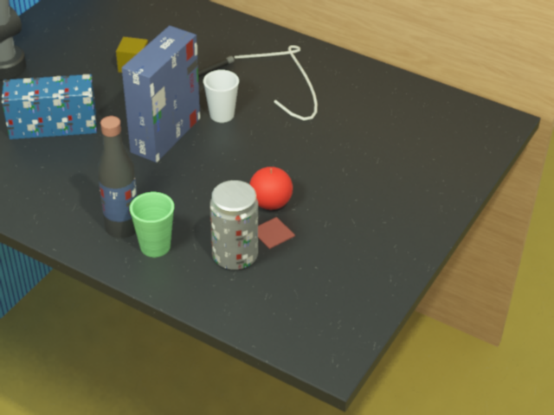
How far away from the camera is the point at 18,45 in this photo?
2.263 m

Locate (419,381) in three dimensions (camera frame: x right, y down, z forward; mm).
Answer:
(341, 418, 2597)

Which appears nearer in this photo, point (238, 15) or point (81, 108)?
point (81, 108)

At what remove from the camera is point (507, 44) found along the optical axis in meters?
2.132

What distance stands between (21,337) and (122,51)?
0.876m

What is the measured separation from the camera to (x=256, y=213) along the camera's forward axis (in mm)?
1748

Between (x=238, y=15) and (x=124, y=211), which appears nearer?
(x=124, y=211)

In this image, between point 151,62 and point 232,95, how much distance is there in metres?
0.205

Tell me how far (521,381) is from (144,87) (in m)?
1.253

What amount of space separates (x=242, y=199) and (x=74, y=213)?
347 mm

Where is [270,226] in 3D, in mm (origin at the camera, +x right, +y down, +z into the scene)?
(-11, 34, 1879)

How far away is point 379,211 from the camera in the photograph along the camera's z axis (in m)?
1.914

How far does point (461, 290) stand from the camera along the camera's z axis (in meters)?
2.624

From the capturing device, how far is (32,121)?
2020 mm

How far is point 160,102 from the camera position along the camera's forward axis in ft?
6.337

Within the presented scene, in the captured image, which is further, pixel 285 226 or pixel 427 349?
pixel 427 349

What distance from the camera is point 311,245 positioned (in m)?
1.850

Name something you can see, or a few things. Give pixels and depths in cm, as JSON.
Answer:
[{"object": "box", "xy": [49, 106], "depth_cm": 200.2}, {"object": "jar", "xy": [234, 225], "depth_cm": 172.8}]
